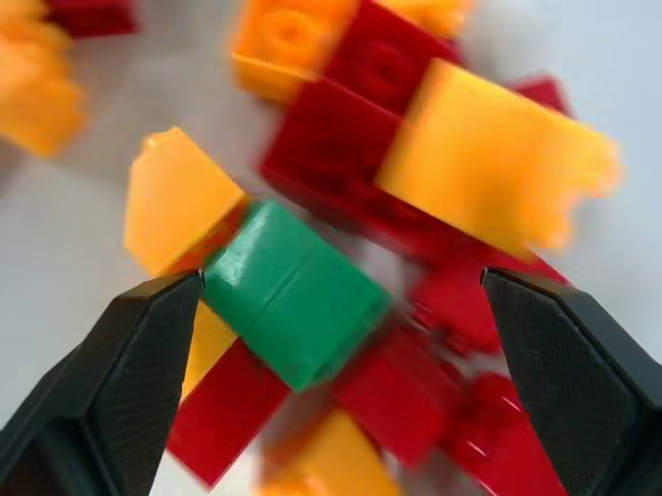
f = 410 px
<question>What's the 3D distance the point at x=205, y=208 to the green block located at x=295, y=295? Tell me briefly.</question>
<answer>Approximately 1.2 inches.</answer>
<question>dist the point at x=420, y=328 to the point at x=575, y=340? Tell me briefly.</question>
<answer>Estimated: 1.9 inches.</answer>
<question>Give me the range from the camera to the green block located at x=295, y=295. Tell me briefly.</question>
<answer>Estimated at 3.9 inches.</answer>
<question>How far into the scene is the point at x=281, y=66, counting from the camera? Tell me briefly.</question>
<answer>It's about 4.1 inches away.</answer>
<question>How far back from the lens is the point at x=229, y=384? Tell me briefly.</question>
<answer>4.0 inches.</answer>
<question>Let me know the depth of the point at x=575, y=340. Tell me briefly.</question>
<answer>That's 2.7 inches.</answer>
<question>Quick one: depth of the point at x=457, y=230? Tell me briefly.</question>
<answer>Roughly 4.2 inches from the viewpoint.</answer>
